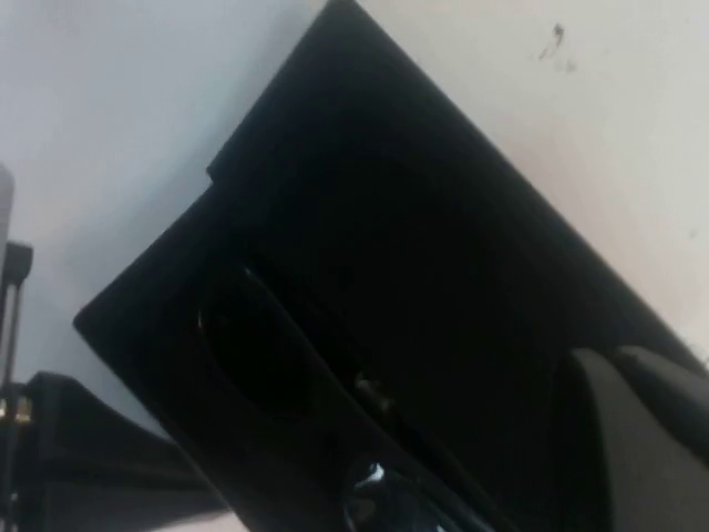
**Question:** From the spot at column 199, row 489, how far is the spot at column 453, row 490?
A: 4.0cm
B: 8.4cm
**Answer:** B

**Question:** I'd like the distance from the camera to the spot at column 199, row 489.
A: 5.5cm
B: 11.1cm
C: 22.5cm
**Answer:** C

**Question:** Along the viewing direction, how far away is the spot at column 468, row 508?
A: 21.4cm
B: 12.8cm
**Answer:** A

**Question:** If you measured straight from the spot at column 468, row 508 to the spot at column 576, row 421 with a ruler, what would you get?
A: 13.1cm
B: 1.2cm
C: 6.0cm
D: 2.7cm
**Answer:** A

**Question:** quick q: the spot at column 576, row 421 under 5.4cm from the cam?
A: Yes
B: No
**Answer:** B

**Question:** Can you estimate how far the spot at column 686, row 458 is from the spot at column 191, row 403?
A: 36.0cm
B: 8.3cm
C: 4.0cm
D: 17.2cm
**Answer:** D

**Question:** Depth estimate for the spot at column 602, row 237, please.
A: 34.0cm
B: 23.3cm
C: 49.7cm
D: 72.6cm
**Answer:** B

**Question:** How far away from the viewer does the spot at column 191, row 403 sit?
A: 48.5cm
B: 22.6cm
C: 10.6cm
**Answer:** B

